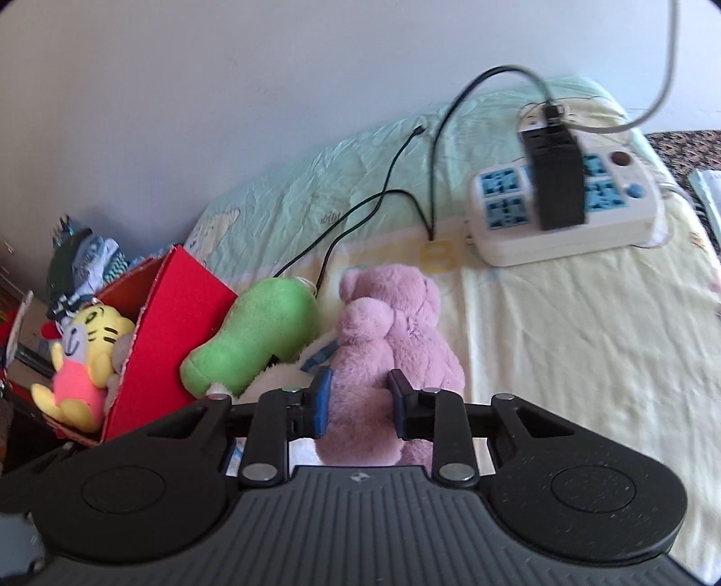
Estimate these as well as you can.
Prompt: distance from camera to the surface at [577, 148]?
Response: 0.157 m

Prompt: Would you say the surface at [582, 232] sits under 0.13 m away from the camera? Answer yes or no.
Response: no

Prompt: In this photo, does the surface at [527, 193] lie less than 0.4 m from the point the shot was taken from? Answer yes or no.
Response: yes

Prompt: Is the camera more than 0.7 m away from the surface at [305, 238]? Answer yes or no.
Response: no

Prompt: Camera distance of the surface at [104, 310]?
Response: 0.347 m

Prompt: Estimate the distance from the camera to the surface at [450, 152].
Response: 0.375 m

